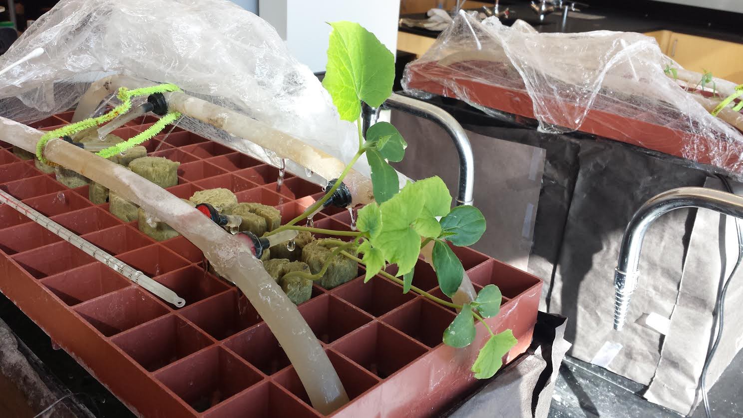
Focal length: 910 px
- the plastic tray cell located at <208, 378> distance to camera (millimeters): 502
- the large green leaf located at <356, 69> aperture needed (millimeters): 51
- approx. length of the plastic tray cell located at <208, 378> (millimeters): 55
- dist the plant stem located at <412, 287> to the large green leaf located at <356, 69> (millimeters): 143
